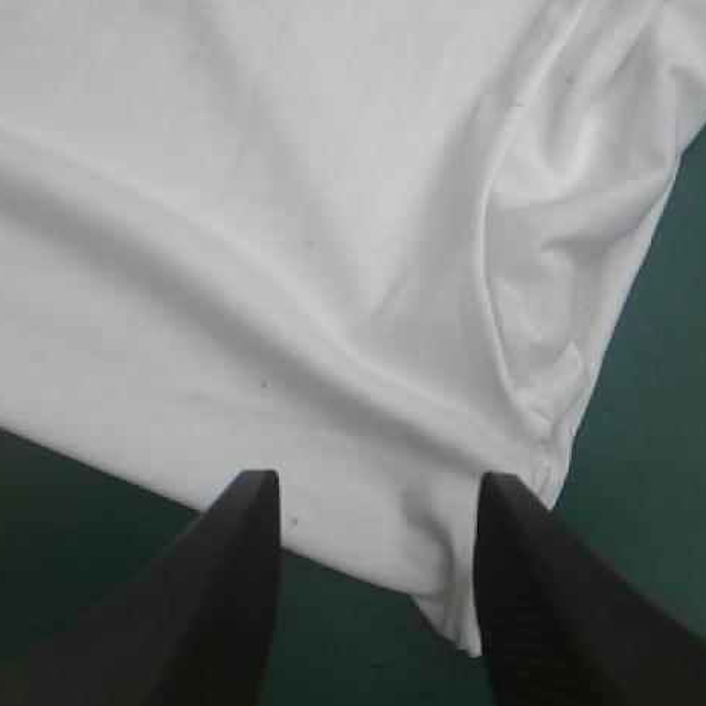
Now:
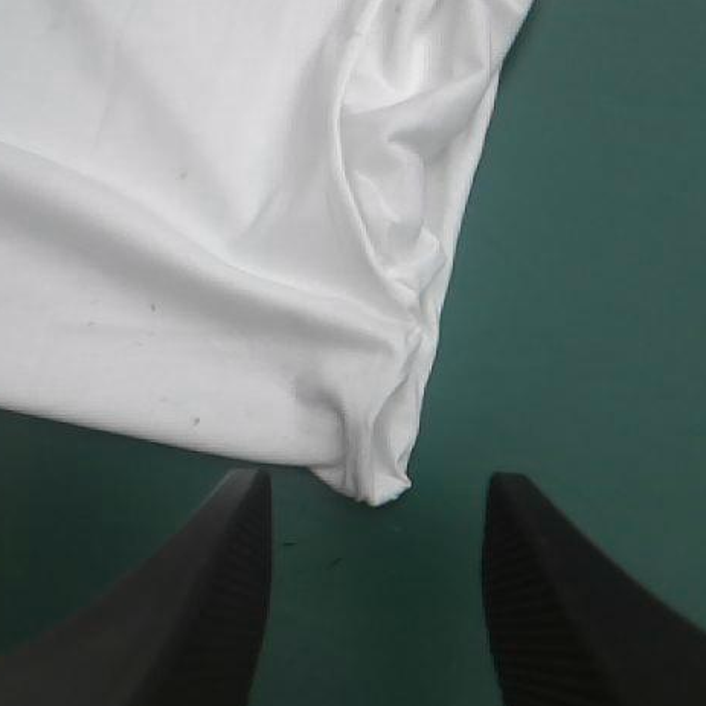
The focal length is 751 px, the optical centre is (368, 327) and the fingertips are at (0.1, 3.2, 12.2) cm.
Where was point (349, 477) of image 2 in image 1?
[451, 620]
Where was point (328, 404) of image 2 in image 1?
[436, 534]
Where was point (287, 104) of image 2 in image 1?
[428, 175]
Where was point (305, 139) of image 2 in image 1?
[444, 222]
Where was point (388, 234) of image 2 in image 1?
[526, 353]
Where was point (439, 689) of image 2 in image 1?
out of view
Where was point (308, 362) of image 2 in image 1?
[420, 477]
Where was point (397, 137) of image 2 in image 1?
[551, 245]
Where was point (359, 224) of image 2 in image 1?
[494, 339]
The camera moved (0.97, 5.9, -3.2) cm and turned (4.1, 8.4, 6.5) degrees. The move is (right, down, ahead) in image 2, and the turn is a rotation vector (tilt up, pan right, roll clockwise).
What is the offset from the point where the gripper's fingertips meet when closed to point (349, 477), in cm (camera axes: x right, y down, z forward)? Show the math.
Same point in image 1: (451, 620)
Lens distortion: small
With the camera's turn undone = (451, 620) rotated by (-4.1, -8.4, -6.5) degrees = (378, 675)
Disparity in y = 675 - 477 = 198 px
Pixels from centre = 675 - 327 = 348 px
Depth = (focal length * move down - pixels from centre * move ahead) / disparity = (751 * 5.9 - 348 * (-3.2)) / 198 = (4430.9 - (-1113.6)) / 198 = 5544.5 / 198 = 28.0 cm
Right of the camera = (x - centre x) * depth / focal length = (349 - 368) * 28.0 / 751 = -0.7 cm
Down from the camera = (y - centre y) * depth / focal length = (477 - 327) * 28.0 / 751 = 5.6 cm
From the fingertips = (right, down, depth) - fingertips = (-0.7, 5.6, 28.0) - (0.1, 3.2, 12.2) = (-0.8, 2.4, 15.8) cm
If I closed now, would that point be between the fingertips? no
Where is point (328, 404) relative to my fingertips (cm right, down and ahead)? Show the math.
Same point in image 1: (436, 534)
Lens distortion: small
With the camera's turn undone = (436, 534) rotated by (-4.1, -8.4, -6.5) degrees = (353, 589)
Disparity in y = 589 - 404 = 185 px
Pixels from centre = 589 - 327 = 262 px
Depth = (focal length * move down - pixels from centre * move ahead) / disparity = (751 * 5.9 - 262 * (-3.2)) / 185 = (4430.9 - (-838.4)) / 185 = 5269.3 / 185 = 28.5 cm
Right of the camera = (x - centre x) * depth / focal length = (328 - 368) * 28.5 / 751 = -1.5 cm
Down from the camera = (y - centre y) * depth / focal length = (404 - 327) * 28.5 / 751 = 2.9 cm
From the fingertips = (right, down, depth) - fingertips = (-1.5, 2.9, 28.5) - (0.1, 3.2, 12.2) = (-1.6, -0.3, 16.3) cm
If I closed now, would that point be between the fingertips? no
